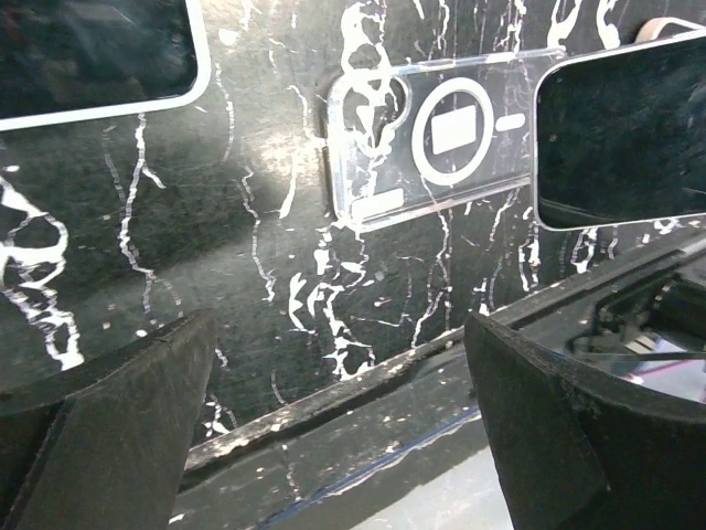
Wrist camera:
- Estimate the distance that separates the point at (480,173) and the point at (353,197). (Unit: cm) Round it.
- about 9 cm
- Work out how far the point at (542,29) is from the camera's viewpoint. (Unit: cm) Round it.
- about 24 cm
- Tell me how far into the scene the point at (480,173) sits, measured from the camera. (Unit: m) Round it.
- about 0.26 m
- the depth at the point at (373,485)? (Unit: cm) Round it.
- about 33 cm
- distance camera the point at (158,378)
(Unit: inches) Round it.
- about 4 in
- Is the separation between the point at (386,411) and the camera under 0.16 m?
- no
